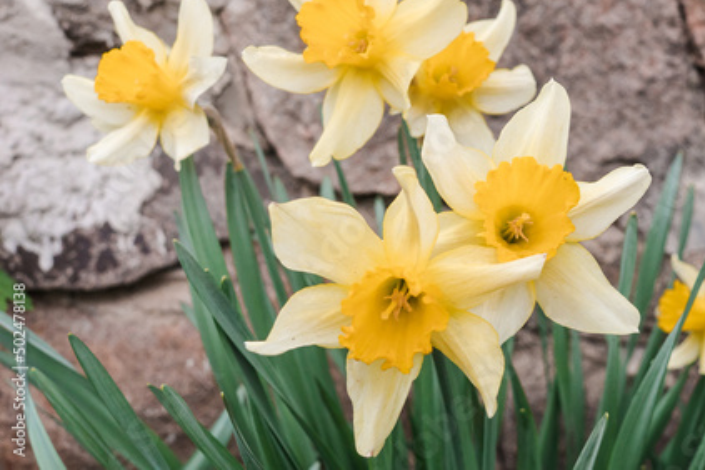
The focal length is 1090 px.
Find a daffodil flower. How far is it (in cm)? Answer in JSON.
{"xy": [387, 300], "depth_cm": 37.9}
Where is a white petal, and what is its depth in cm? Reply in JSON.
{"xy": [479, 274], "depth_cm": 36.3}
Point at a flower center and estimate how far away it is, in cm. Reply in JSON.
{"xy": [392, 319], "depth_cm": 37.4}
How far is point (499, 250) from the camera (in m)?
0.372
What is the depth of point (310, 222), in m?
0.372
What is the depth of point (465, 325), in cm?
37.3
